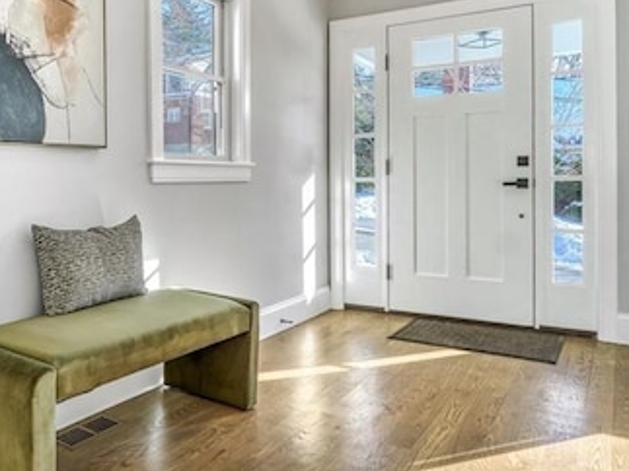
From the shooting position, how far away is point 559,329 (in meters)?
3.79

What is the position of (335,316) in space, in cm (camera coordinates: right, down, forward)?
(12, 50, 416)

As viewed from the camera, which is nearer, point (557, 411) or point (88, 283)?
point (88, 283)

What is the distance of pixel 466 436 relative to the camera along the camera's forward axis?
238 cm

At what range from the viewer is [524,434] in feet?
7.94

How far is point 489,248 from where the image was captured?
388cm

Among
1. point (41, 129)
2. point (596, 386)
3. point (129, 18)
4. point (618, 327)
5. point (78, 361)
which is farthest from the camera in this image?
point (618, 327)

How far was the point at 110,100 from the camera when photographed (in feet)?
7.99

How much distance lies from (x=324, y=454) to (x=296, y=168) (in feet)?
6.66

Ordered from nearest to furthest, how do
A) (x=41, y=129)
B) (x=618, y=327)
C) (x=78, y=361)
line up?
(x=78, y=361), (x=41, y=129), (x=618, y=327)

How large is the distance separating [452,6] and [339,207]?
146cm

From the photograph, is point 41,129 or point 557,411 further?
point 557,411

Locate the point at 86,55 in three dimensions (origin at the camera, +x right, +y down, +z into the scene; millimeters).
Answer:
(-889, -701, 2276)

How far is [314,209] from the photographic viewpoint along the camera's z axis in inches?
162

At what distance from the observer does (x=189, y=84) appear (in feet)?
9.90

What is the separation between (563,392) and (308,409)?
111 cm

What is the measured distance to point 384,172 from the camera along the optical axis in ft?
13.5

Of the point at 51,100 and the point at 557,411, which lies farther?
the point at 557,411

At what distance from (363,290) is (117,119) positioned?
7.47 ft

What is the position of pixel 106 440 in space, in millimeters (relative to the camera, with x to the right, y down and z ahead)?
(-739, 713, 2224)

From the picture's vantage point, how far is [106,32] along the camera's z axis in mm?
2375

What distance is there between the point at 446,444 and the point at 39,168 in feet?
5.66

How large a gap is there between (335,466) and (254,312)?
2.18ft
